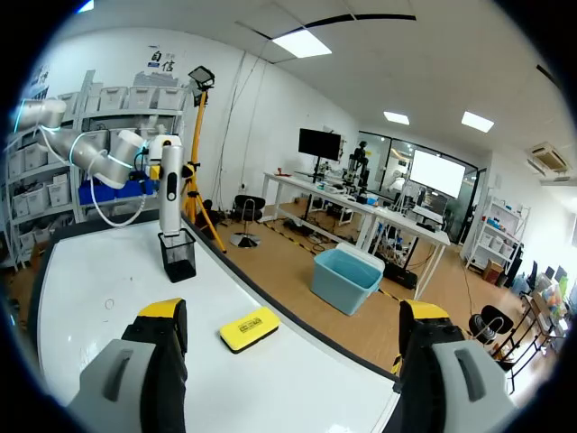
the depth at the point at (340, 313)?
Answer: The photo places the point at (340, 313) at a depth of 1.38 m.
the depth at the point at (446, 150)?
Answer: The photo places the point at (446, 150) at a depth of 3.70 m.
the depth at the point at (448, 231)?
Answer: The photo places the point at (448, 231) at a depth of 4.19 m.
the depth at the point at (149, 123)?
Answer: The photo places the point at (149, 123) at a depth of 1.19 m.
